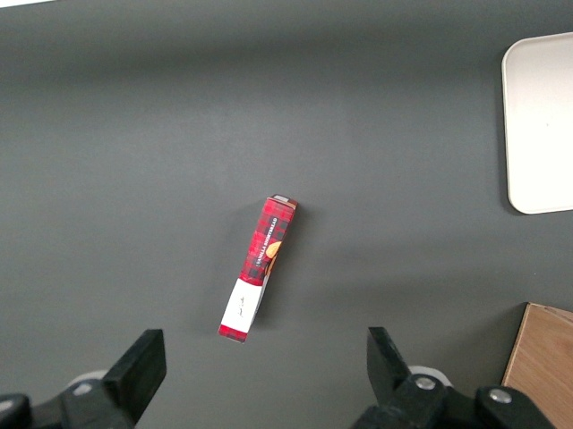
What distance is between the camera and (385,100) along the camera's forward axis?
1.745 feet

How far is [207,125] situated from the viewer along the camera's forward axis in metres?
0.547

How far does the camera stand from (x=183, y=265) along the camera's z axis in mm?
574

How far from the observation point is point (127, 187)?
1.843 feet

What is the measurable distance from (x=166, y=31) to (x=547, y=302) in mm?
743

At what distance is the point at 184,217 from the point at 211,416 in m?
0.354

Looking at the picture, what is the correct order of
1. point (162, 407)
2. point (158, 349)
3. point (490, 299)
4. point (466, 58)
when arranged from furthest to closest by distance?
point (162, 407) → point (490, 299) → point (466, 58) → point (158, 349)

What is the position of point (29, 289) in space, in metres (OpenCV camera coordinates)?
(-0.439, 0.119, 0.585)

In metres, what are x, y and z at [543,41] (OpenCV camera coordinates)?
(0.379, -0.264, 0.515)

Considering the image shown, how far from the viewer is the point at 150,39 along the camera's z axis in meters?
0.535

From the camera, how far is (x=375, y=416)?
3.22 inches

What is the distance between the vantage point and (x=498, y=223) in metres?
0.549

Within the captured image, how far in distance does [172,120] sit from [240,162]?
0.415 ft

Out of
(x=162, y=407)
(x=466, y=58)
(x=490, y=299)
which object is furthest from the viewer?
(x=162, y=407)

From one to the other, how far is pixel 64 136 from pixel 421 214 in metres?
0.584

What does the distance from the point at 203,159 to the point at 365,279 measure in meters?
0.325

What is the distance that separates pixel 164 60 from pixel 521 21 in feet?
1.777

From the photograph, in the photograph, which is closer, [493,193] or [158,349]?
[158,349]

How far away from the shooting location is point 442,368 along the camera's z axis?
60.8 centimetres

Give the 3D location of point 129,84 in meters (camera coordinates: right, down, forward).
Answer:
(-0.251, -0.213, 0.544)

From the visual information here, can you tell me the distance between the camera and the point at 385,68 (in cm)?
52.6

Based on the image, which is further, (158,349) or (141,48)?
(141,48)

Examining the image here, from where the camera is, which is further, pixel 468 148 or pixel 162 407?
pixel 162 407
